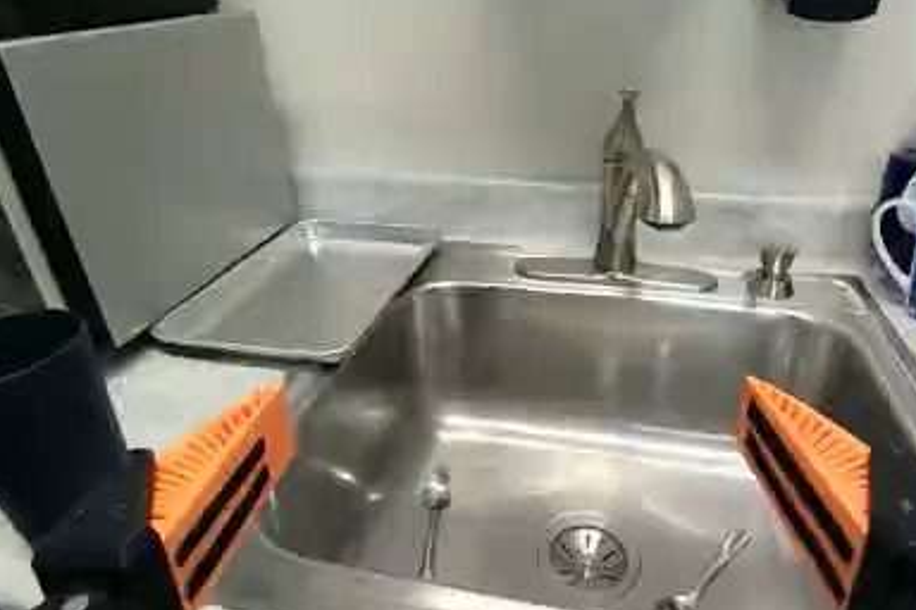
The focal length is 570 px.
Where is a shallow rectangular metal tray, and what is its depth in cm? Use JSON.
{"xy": [311, 291], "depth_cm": 72.5}
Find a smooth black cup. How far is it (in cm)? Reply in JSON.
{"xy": [15, 387], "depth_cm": 32.0}
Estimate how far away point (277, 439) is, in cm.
17.5
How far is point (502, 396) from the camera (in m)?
0.791
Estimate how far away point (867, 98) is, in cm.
69.1
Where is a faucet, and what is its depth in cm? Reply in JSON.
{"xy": [645, 184], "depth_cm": 50.3}
